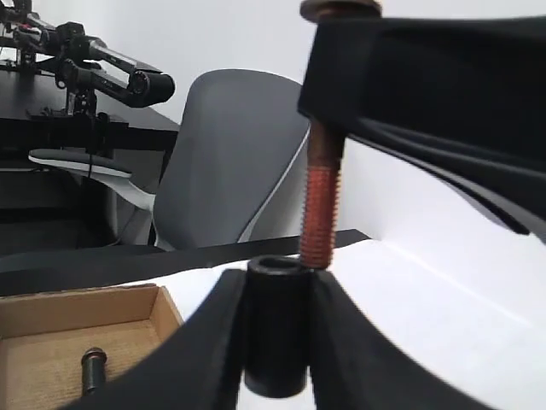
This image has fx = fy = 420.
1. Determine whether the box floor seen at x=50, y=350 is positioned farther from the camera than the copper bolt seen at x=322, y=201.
Yes
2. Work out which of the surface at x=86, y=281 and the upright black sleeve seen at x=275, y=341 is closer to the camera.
upright black sleeve seen at x=275, y=341
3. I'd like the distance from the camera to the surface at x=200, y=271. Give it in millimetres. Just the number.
572
